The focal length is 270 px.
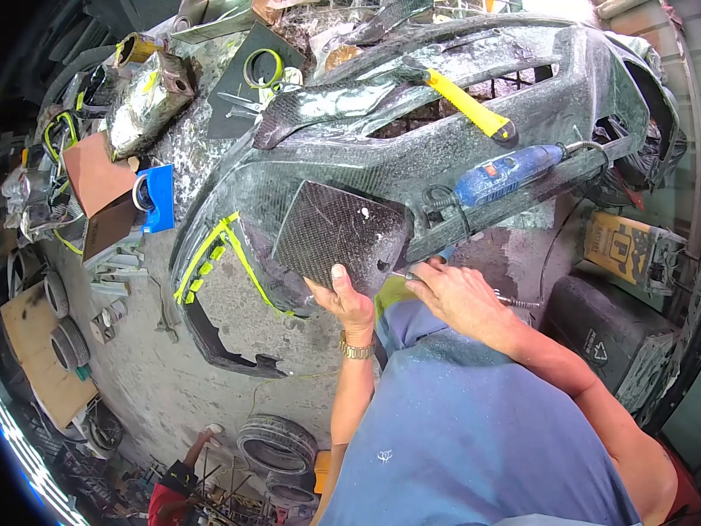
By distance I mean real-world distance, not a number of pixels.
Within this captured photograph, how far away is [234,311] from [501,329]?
1.63m

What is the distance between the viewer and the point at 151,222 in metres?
0.52

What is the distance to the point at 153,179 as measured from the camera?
491 millimetres

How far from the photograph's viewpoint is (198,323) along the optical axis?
66.8cm

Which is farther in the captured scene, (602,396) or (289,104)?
(289,104)

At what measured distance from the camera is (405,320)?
564 millimetres

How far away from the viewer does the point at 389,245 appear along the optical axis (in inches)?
13.48

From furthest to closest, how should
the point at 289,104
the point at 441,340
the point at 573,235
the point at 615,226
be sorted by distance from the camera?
the point at 573,235
the point at 615,226
the point at 441,340
the point at 289,104

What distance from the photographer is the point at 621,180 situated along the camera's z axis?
0.77 meters

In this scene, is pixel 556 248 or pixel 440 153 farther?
pixel 556 248

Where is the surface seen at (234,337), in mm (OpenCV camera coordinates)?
(-800, 500, 1660)

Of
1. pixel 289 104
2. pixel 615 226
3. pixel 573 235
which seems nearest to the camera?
pixel 289 104

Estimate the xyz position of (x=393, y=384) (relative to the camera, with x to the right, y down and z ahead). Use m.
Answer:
(0.057, 0.172, 0.349)

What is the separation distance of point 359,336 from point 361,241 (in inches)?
5.25

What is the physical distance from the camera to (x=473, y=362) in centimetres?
31.4

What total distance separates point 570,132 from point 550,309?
1391mm

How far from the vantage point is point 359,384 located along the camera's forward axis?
36.7 cm

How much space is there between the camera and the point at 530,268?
4.237 ft

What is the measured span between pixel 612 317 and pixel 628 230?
1.490 ft

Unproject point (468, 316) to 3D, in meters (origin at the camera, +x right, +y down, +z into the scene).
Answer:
(0.137, 0.063, 0.290)

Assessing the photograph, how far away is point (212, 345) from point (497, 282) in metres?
1.40

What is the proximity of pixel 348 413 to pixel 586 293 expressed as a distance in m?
1.43

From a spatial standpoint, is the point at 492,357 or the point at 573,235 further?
the point at 573,235
